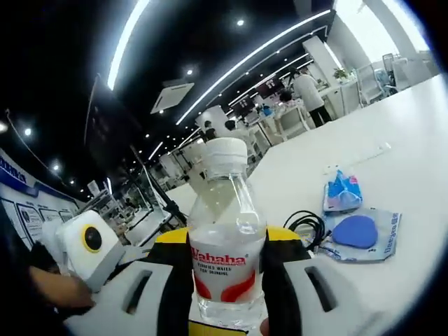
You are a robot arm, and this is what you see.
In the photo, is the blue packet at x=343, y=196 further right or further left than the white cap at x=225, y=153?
Right

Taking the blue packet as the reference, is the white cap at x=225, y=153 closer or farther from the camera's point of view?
Closer

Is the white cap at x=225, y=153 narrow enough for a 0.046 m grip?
Yes

